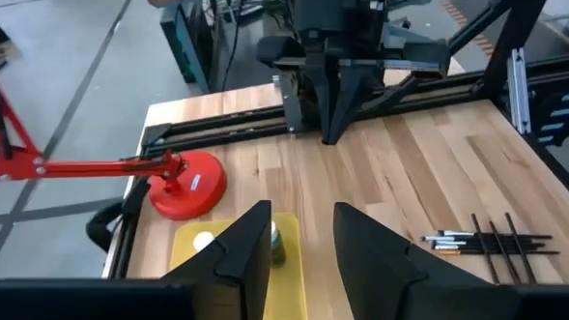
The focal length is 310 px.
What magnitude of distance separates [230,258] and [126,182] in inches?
76.09

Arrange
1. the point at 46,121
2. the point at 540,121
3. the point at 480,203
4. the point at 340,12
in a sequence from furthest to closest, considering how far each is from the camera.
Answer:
the point at 46,121, the point at 540,121, the point at 480,203, the point at 340,12

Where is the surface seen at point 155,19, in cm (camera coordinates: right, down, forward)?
(-138.4, -149.6, 332.8)

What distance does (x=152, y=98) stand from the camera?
236.3 centimetres

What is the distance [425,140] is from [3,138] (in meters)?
0.65

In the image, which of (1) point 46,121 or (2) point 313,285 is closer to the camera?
(2) point 313,285

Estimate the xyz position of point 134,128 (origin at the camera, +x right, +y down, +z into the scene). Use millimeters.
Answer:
(-1041, -221, 2151)

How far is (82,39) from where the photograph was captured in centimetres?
325.0

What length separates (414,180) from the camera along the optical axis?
55.2cm

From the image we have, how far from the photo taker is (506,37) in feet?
1.83

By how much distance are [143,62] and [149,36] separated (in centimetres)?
50.4

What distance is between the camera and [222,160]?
642 mm

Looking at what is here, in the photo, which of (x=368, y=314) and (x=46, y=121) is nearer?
(x=368, y=314)

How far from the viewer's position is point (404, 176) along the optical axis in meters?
0.56

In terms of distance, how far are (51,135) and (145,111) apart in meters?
0.70

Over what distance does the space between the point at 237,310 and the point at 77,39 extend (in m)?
4.10

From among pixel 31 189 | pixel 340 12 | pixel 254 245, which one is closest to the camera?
pixel 254 245

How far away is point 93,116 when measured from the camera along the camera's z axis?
230.5cm

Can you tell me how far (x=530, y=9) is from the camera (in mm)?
519

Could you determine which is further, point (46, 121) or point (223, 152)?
point (46, 121)

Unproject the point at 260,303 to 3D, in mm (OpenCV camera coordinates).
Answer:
(-6, 38, 81)

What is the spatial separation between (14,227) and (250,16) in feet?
7.55

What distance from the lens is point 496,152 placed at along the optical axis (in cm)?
56.9
